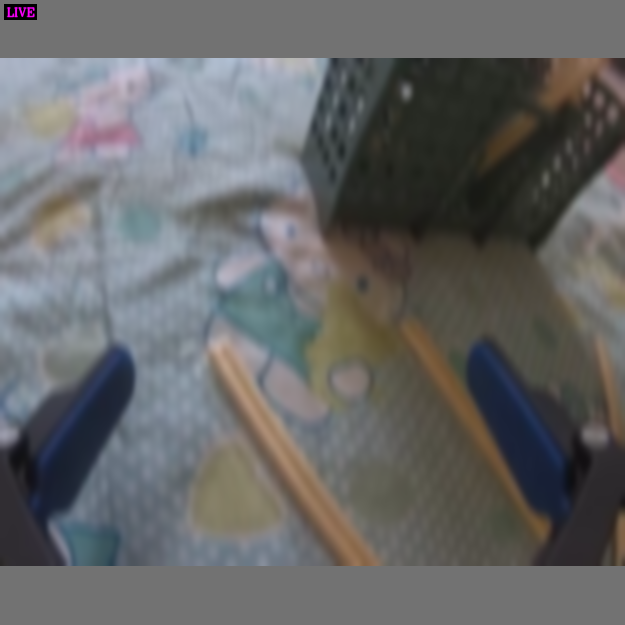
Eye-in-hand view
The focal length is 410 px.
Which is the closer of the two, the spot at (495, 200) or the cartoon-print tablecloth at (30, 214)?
The cartoon-print tablecloth at (30, 214)
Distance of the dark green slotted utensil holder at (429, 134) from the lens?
6.5 in
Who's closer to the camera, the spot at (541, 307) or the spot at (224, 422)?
The spot at (224, 422)
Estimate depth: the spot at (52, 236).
5.8 in
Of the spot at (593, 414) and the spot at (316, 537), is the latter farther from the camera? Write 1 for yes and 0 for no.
0
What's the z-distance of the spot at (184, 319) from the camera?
6.0 in
